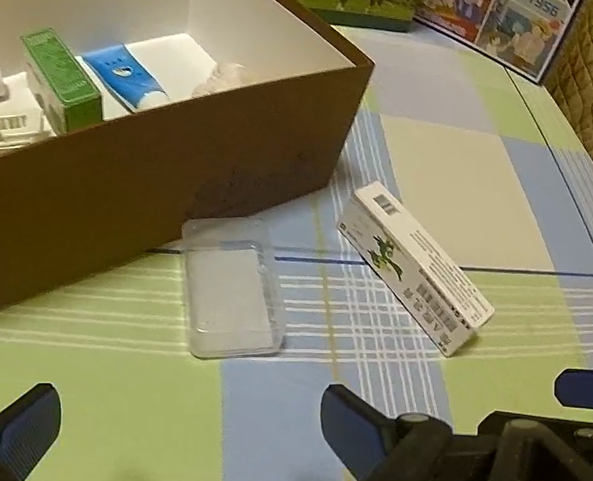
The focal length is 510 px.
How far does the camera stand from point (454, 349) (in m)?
0.32

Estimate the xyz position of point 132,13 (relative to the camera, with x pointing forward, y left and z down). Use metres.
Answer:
(0.437, 0.148, -0.223)

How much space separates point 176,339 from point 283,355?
6.6cm

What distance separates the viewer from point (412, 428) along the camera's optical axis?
0.335ft

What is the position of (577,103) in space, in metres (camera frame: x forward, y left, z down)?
(0.737, -0.482, -0.229)

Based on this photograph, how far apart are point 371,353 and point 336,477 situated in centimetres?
8.6

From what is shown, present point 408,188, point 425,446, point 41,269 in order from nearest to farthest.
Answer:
point 425,446 < point 41,269 < point 408,188

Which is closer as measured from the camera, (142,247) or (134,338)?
(134,338)

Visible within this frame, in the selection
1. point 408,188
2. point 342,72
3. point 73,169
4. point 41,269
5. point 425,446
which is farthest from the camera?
point 408,188

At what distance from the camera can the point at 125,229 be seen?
0.29m

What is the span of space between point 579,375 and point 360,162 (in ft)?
0.87

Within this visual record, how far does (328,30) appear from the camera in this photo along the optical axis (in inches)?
13.11

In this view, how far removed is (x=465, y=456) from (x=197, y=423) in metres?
0.20

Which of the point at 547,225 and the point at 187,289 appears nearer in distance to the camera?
the point at 187,289

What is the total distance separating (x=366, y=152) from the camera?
44.0cm

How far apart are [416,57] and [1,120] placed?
461 millimetres

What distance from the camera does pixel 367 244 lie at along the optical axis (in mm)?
357

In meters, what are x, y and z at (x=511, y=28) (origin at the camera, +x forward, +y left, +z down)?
(0.586, -0.295, -0.277)

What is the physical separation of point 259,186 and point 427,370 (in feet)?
0.55

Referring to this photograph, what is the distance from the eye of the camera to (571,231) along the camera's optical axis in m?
0.45

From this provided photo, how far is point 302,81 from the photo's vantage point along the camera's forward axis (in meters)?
0.28

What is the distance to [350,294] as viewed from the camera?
0.35 m

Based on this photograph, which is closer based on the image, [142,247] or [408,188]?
[142,247]
